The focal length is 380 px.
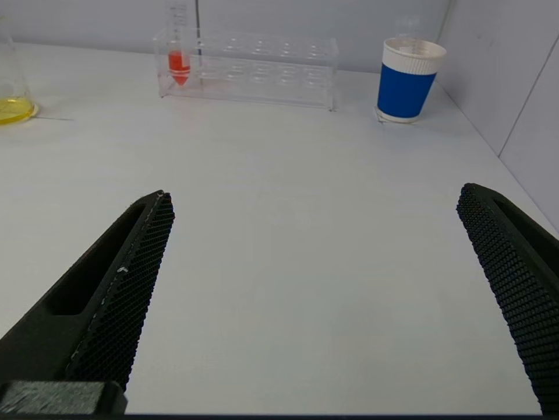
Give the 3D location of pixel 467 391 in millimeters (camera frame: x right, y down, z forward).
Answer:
(111, 107, 219)

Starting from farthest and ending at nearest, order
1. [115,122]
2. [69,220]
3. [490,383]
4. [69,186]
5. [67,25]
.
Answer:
[67,25]
[115,122]
[69,186]
[69,220]
[490,383]

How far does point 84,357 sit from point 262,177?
0.316 meters

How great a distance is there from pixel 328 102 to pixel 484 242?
1.473 ft

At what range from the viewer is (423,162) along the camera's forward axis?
1.400 feet

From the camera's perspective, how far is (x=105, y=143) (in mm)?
412

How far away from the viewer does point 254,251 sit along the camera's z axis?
299 mm

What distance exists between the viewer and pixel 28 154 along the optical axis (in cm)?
38.6

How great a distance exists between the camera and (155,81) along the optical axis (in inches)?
22.11

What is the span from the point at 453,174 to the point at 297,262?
0.748ft

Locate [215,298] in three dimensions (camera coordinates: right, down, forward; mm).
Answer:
(-44, 61, 262)

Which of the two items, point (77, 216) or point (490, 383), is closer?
point (490, 383)

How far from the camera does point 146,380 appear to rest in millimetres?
213

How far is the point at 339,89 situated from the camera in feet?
1.916

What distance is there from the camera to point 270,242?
0.309 meters

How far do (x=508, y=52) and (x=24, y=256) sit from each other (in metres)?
0.539

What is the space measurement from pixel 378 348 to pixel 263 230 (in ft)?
0.434

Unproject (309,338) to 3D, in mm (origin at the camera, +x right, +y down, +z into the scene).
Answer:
(19, 82, 241)

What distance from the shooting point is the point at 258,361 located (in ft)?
0.744

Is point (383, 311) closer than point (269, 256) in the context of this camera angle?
Yes

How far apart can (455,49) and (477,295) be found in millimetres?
455

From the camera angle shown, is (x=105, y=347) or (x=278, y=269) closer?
(x=105, y=347)

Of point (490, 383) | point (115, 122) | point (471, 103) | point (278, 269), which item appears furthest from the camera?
point (471, 103)
